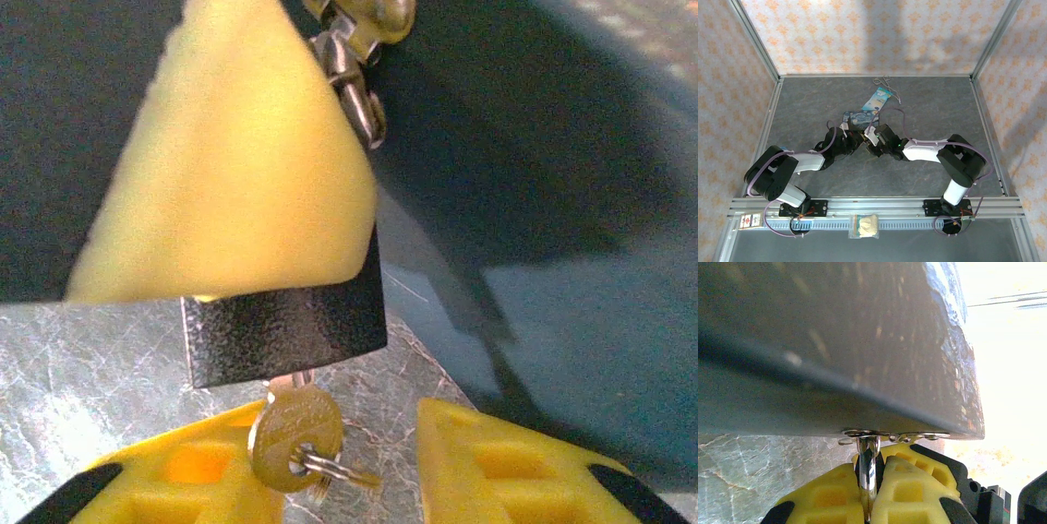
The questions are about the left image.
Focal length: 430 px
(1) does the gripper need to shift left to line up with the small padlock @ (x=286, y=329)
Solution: Yes
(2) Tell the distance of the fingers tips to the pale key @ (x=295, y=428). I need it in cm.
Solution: Around 2.9 cm, I'd say.
